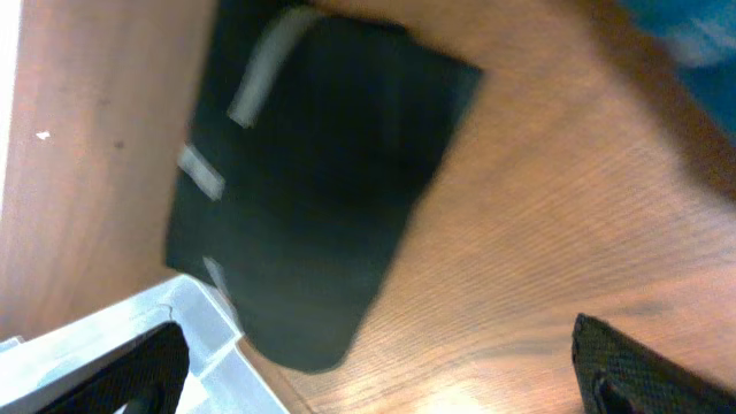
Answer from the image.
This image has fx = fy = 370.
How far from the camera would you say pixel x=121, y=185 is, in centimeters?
31.6cm
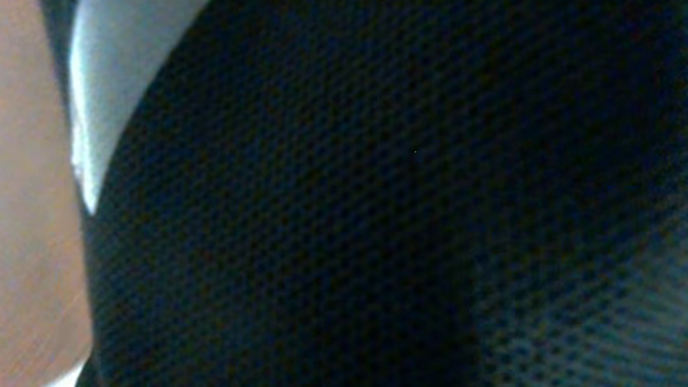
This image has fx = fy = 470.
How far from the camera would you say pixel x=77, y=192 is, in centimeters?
18.8cm
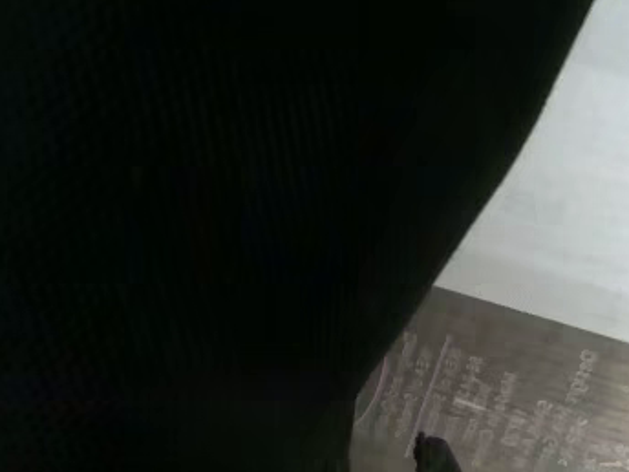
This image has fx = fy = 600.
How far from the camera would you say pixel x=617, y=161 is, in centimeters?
10.0cm
